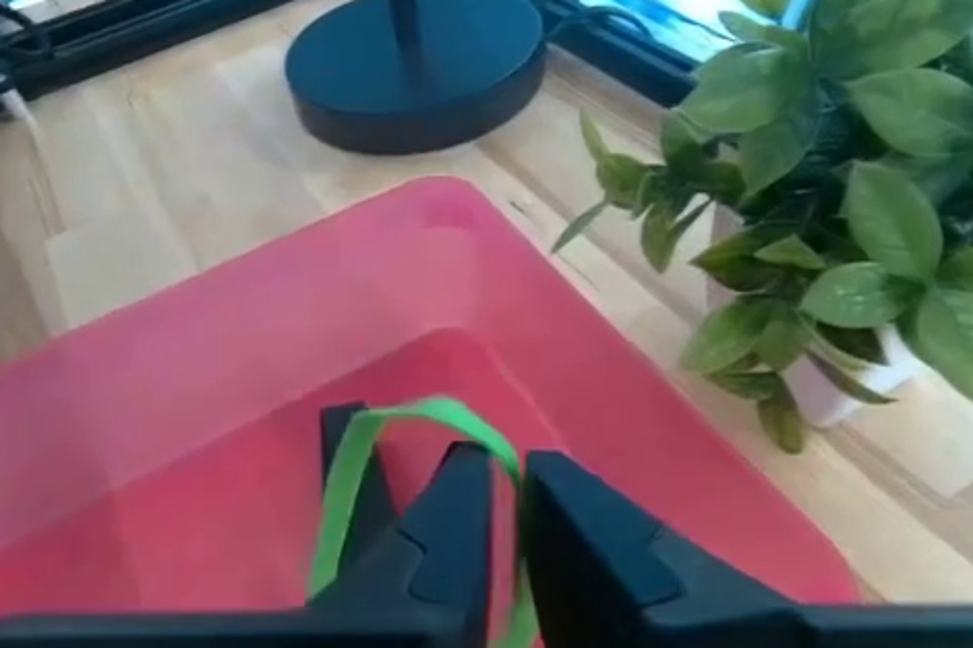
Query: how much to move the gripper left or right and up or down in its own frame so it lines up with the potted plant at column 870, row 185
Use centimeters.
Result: Go 7.6 cm to the right and 4.0 cm up.
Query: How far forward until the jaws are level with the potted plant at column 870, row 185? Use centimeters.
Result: Close to 4.5 cm.
